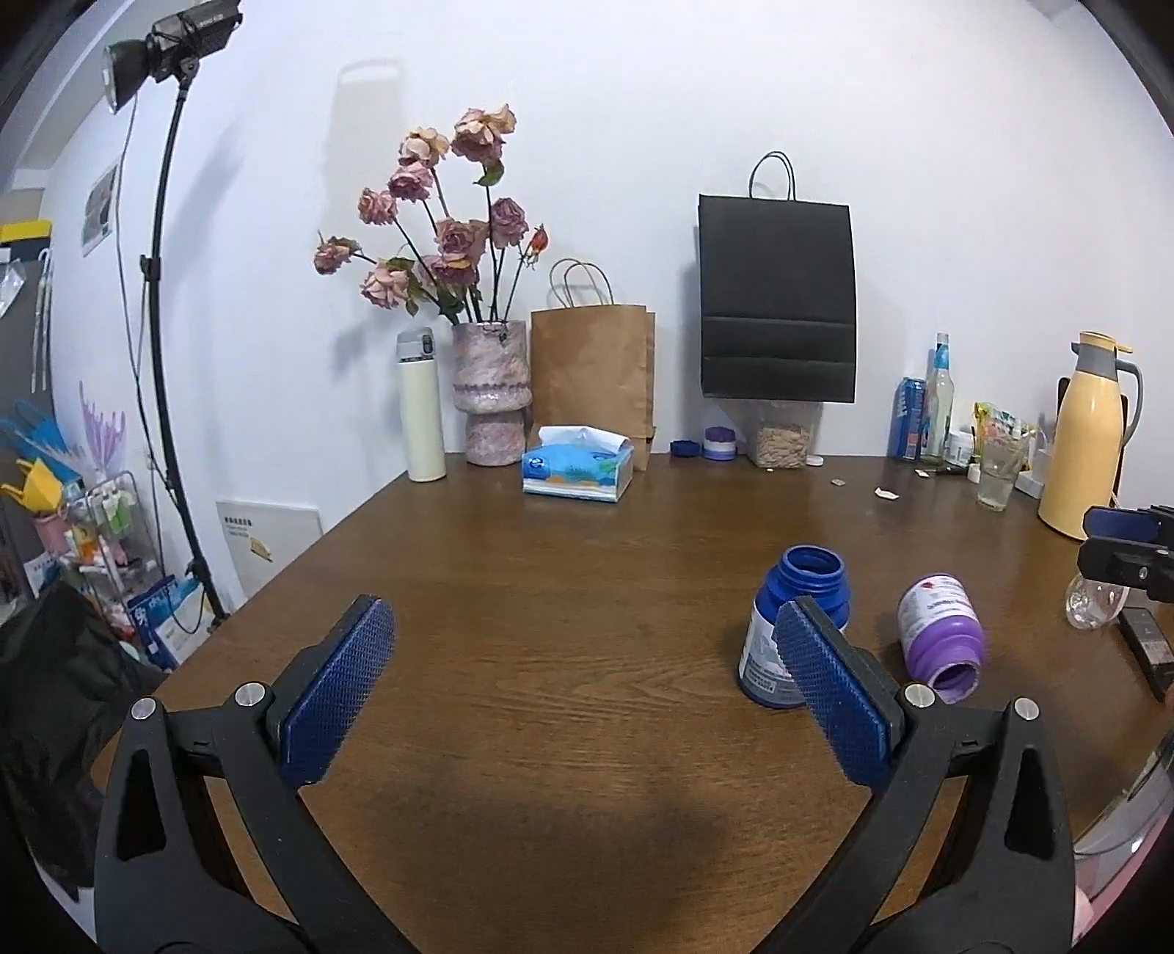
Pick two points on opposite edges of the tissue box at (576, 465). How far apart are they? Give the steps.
Actual size ~ 9.9 cm
Opposite edges: (573, 497), (581, 427)
Size in the image = sqrt((581 - 573)**2 + (497 - 427)**2) = 70 px
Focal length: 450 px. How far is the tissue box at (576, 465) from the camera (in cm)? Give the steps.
Distance from the camera = focal length * actual size / size in the image = 450 * 9.9 / 70 = 63.6 cm
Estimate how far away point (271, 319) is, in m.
0.810
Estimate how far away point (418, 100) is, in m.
0.643
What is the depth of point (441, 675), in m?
0.288
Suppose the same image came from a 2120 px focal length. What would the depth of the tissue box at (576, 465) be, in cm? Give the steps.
Distance from the camera = focal length * actual size / size in the image = 2120 * 9.9 / 70 = 299.8 cm
